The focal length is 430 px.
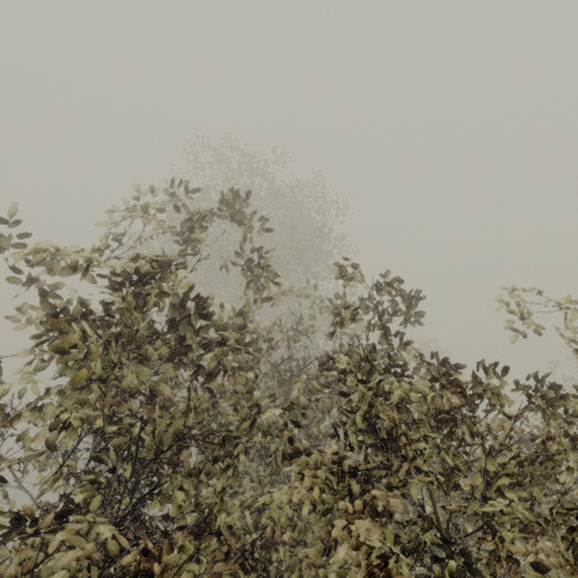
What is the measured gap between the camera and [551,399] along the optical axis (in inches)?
156

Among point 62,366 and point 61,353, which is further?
point 62,366

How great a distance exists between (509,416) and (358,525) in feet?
5.81

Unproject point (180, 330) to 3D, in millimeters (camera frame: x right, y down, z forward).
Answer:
(-1034, 382, 4208)

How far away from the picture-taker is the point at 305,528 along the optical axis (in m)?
6.37

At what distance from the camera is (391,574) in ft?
9.20

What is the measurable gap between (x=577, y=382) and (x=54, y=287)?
1019 inches

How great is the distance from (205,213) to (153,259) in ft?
5.28

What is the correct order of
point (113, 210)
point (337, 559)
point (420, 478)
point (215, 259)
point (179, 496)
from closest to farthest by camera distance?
1. point (337, 559)
2. point (420, 478)
3. point (179, 496)
4. point (113, 210)
5. point (215, 259)

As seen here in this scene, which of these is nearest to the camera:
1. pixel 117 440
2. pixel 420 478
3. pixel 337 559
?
pixel 337 559

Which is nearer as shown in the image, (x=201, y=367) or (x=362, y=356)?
(x=362, y=356)

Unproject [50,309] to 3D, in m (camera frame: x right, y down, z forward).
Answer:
(-2.04, 0.16, 3.78)

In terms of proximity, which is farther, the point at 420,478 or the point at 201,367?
the point at 201,367

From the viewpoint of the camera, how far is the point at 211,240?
1825cm

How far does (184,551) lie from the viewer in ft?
11.8

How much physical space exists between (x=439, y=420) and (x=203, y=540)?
2.71 m

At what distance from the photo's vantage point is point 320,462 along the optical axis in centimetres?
393

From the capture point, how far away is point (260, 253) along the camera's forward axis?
548 cm

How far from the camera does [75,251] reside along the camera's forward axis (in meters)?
3.70

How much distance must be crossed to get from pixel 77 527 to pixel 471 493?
312cm

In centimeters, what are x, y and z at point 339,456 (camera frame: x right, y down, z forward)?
(43, 144, 392)

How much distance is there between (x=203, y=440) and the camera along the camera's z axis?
4.49m

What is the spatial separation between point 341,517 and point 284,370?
400cm
